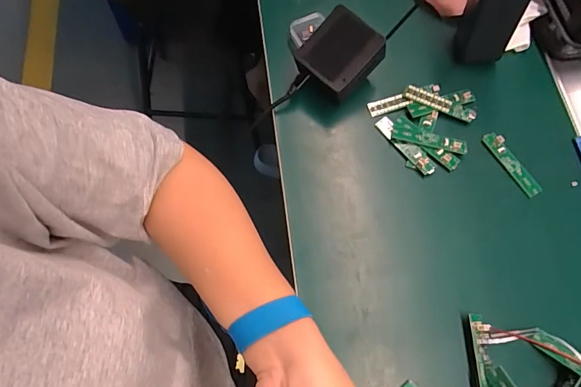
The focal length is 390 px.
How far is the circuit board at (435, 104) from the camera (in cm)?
45.2
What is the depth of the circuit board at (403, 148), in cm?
43.8
